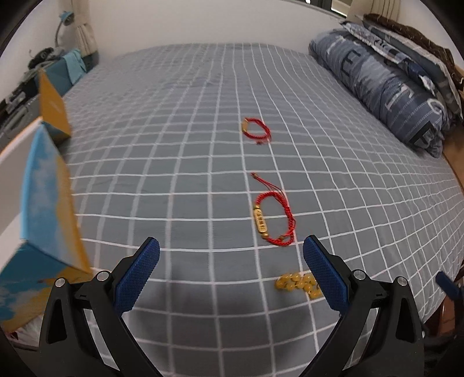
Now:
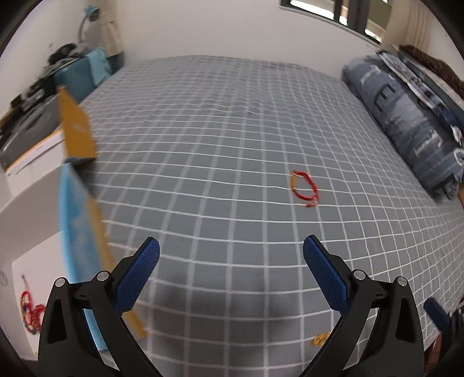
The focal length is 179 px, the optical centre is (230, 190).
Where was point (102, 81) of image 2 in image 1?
[78, 79]
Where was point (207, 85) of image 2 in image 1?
[172, 69]
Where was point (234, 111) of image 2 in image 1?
[194, 84]
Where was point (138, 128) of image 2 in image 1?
[107, 109]
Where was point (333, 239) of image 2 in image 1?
[288, 171]
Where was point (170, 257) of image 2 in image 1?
[119, 195]
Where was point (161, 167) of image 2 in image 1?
[122, 131]
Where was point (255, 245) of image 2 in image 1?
[198, 177]
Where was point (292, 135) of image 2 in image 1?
[249, 96]
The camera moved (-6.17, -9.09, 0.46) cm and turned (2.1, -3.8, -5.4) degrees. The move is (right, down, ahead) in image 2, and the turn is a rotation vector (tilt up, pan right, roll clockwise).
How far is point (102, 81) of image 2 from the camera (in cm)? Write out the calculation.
Same point in image 1: (78, 79)
Lens distortion: too large to triangulate
Depth by eye ≈ 69.9 cm
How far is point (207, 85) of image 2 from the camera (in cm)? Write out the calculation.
Same point in image 1: (172, 69)
Lens distortion: too large to triangulate
Depth by eye ≈ 63.6 cm
